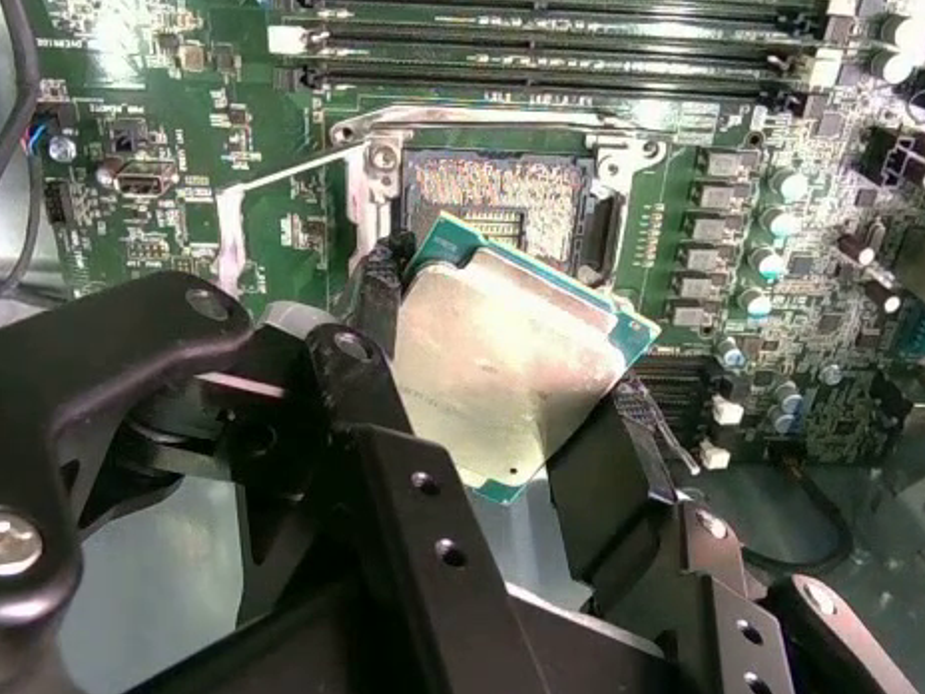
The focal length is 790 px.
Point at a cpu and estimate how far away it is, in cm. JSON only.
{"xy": [505, 365], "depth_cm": 14.1}
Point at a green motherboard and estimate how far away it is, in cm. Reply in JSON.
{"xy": [164, 48], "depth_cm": 22.7}
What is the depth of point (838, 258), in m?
0.26
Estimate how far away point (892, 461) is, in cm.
29.5
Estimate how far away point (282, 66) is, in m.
0.23
